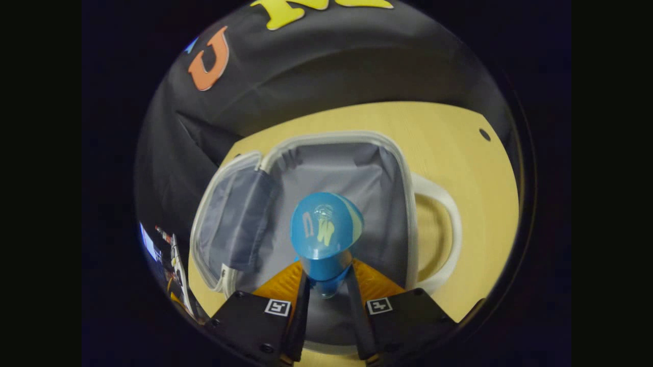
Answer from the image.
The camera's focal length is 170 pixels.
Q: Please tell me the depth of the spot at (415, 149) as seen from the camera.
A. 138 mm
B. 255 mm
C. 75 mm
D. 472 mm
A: B.
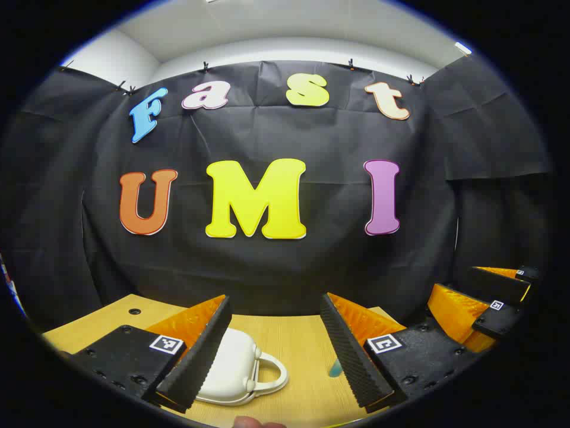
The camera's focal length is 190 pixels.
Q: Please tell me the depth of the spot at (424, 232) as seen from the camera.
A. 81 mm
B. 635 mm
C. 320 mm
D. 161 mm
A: B.
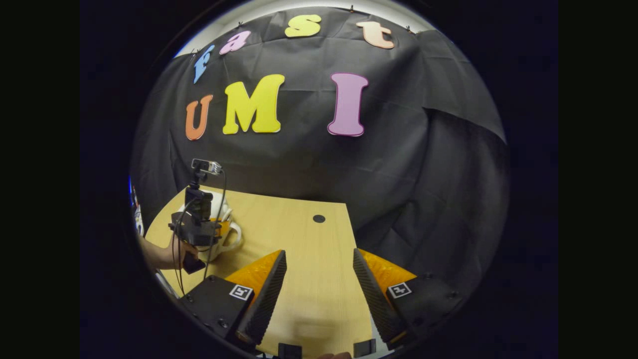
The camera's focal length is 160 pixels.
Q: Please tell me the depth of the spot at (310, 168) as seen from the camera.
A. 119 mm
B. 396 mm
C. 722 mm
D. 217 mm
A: C.
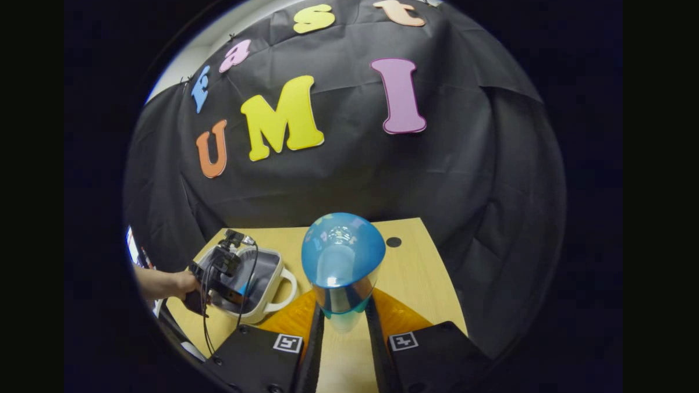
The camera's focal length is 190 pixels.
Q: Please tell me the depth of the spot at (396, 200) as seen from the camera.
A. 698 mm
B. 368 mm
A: A.
